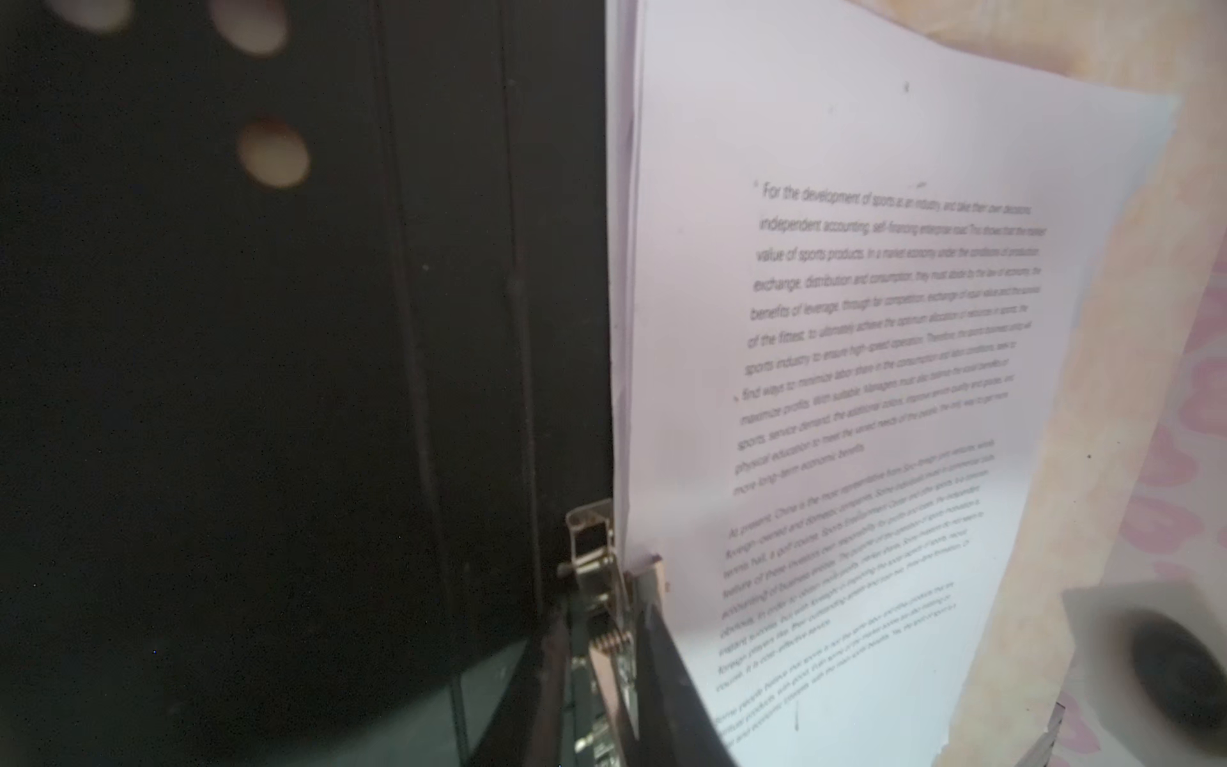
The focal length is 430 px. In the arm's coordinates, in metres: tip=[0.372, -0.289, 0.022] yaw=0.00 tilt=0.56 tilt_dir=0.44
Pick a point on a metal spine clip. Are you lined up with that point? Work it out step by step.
Metal spine clip: pixel (598, 564)
Going straight down, the gripper lands at: (580, 607)
Offset right in the picture ≈ 0.006 m
Offset up in the picture ≈ 0.006 m
Picture right, in the arm's axes = (cos(yaw), sin(yaw)) = (cos(0.00), sin(0.00)) = (1.000, 0.000)
Picture up, in the arm's axes = (-sin(yaw), cos(yaw)) = (0.000, 1.000)
Move = offset right × picture right + offset up × picture up = 0.006 × (1.000, 0.000) + 0.006 × (0.000, 1.000) = (0.006, 0.006) m
Goal = tip + move = (0.372, -0.289) + (0.006, 0.006) = (0.378, -0.283) m
Length of the move = √(0.006² + 0.006²) = 0.008 m
Lined up (within 0.02 m)? 0.008 < 0.02, so yes
